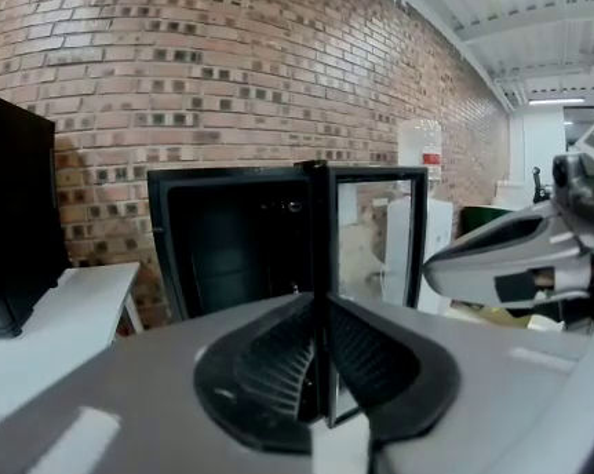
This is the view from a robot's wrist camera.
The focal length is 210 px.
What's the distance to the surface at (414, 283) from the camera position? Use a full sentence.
From the lens, the surface at (414, 283) is about 26.3 inches away.

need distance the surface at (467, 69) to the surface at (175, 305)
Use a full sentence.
The straight-line distance between the surface at (467, 69) and the surface at (175, 305) is 126.9 inches.

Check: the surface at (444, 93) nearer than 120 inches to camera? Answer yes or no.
yes

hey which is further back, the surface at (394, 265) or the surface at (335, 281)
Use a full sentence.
Between the surface at (394, 265) and the surface at (335, 281), the object deeper in the scene is the surface at (394, 265).

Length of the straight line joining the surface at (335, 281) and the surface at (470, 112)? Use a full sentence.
The direct distance between the surface at (335, 281) and the surface at (470, 112) works out to 103.7 inches.

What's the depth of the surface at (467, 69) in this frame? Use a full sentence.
From where the picture was taken, the surface at (467, 69) is about 57.3 inches away.

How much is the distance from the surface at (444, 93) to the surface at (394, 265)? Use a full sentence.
The distance separating the surface at (444, 93) and the surface at (394, 265) is roughly 69.6 inches.

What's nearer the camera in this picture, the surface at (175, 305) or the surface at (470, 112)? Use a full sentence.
The surface at (175, 305) and the surface at (470, 112) differ in depth, and the closer of them is the surface at (175, 305).

